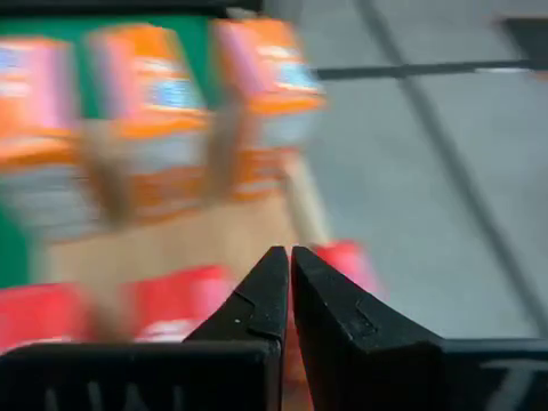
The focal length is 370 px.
How far does the spot at (x=445, y=29) lie from the point of view of this shot, in metres?
Answer: about 1.877m
ok so the spot at (x=498, y=284) and the spot at (x=323, y=283), which one is further away from the camera in this shot
Answer: the spot at (x=498, y=284)
Camera distance of the spot at (x=409, y=50), in metres?
Answer: about 1.743m
Which is more close to camera, the spot at (x=232, y=257) or the spot at (x=113, y=179)?
Answer: the spot at (x=113, y=179)
